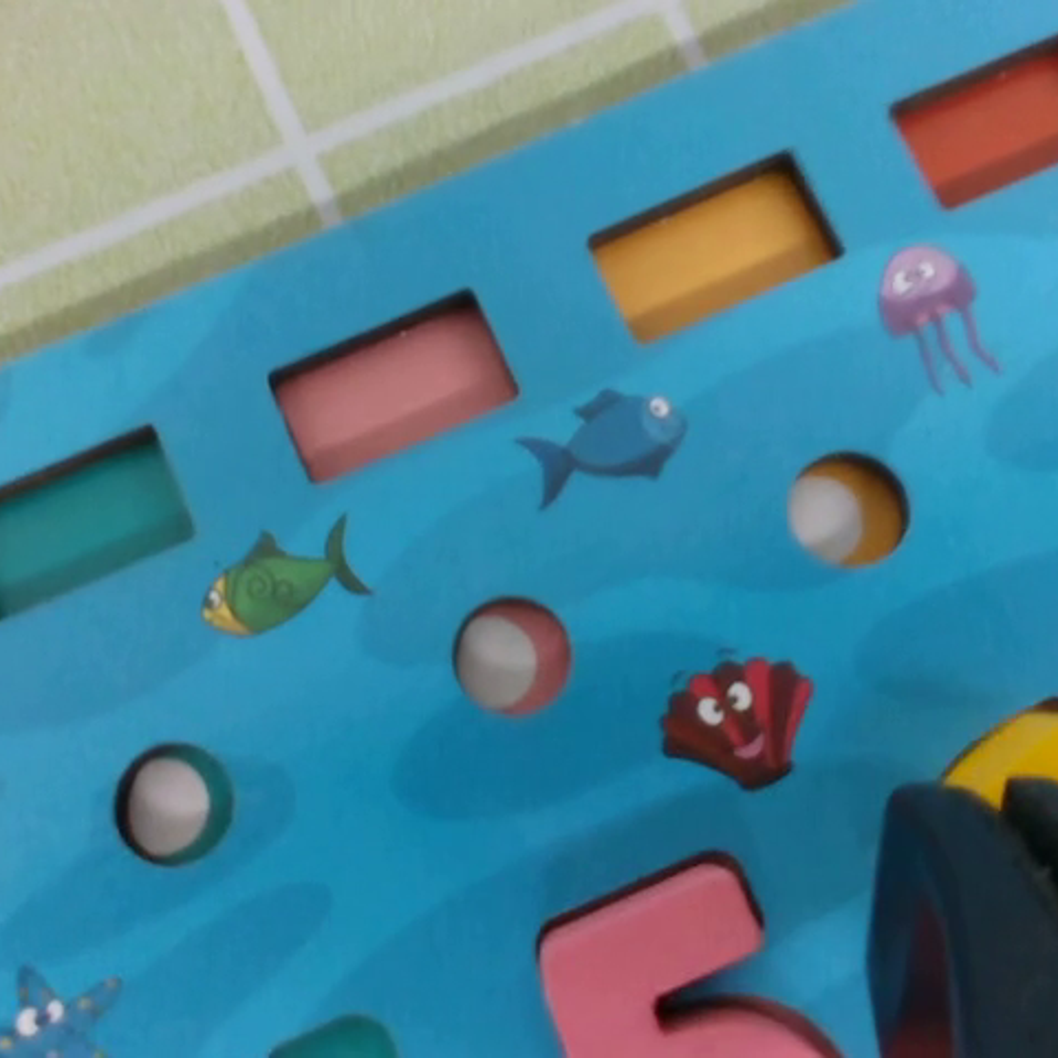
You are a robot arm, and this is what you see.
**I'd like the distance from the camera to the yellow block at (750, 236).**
6.3in.

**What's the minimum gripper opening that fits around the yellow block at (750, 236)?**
0.5in.

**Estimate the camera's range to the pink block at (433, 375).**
6.3in.

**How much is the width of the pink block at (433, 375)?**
0.5in.

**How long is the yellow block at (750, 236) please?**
1.0in.

